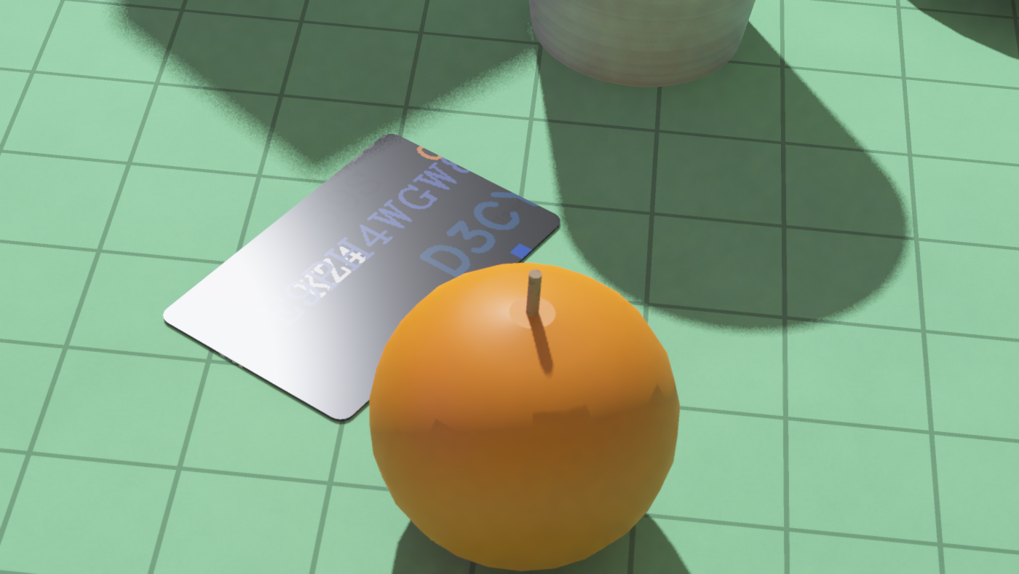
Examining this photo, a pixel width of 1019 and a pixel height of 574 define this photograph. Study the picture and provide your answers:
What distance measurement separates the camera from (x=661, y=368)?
0.414 m

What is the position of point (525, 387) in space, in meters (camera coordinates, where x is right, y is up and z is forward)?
(0.003, -0.019, 0.397)

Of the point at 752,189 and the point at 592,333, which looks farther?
the point at 752,189

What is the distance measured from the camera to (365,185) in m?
0.518

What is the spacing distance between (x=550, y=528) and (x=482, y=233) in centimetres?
12.1

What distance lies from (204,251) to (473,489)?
0.420ft

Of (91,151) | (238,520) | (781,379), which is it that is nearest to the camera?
(238,520)

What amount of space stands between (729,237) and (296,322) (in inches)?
4.25

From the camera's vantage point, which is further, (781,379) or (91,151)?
(91,151)

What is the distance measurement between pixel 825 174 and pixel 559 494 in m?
0.164

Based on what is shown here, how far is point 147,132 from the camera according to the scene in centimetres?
53.0

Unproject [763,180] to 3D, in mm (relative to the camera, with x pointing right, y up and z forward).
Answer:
(64, 27, 528)

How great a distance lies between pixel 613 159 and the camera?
53.1cm

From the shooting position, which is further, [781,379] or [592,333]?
[781,379]

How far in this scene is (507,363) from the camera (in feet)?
1.308

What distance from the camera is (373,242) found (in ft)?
1.650

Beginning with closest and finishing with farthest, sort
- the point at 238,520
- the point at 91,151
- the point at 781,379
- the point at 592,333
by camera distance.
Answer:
the point at 592,333, the point at 238,520, the point at 781,379, the point at 91,151

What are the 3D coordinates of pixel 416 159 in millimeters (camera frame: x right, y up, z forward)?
(-23, 32, 526)

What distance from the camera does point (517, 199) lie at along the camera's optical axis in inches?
20.36

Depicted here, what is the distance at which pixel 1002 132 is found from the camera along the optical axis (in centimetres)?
54.7

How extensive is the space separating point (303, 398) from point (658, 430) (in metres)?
0.093

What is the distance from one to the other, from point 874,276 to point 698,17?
3.28 inches

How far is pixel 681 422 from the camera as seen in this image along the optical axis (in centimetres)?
46.6
